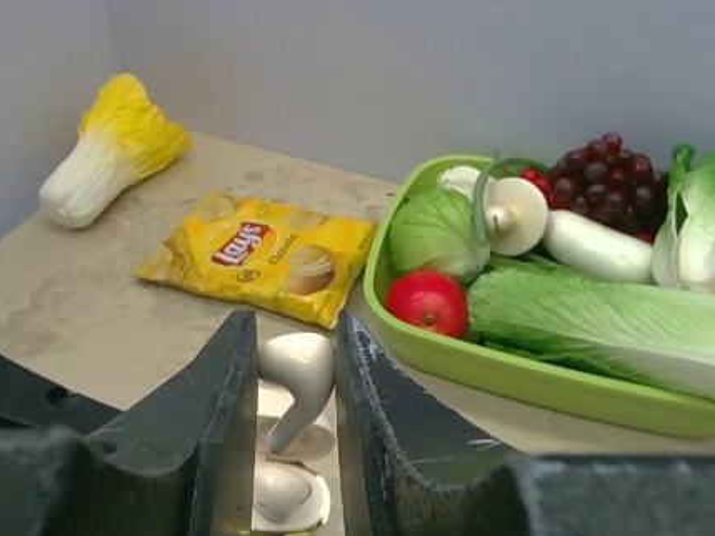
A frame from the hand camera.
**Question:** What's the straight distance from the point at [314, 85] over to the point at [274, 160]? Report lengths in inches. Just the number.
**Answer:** 5.0

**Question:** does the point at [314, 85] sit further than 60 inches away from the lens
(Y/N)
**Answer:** N

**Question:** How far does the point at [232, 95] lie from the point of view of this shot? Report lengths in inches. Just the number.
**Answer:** 34.1

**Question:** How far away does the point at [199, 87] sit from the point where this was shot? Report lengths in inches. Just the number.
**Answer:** 34.7

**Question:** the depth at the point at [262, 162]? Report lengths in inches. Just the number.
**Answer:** 34.5

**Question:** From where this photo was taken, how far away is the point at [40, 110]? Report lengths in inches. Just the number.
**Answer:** 31.8

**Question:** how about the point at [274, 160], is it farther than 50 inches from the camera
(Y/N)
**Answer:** N

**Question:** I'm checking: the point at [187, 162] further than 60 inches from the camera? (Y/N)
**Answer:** N

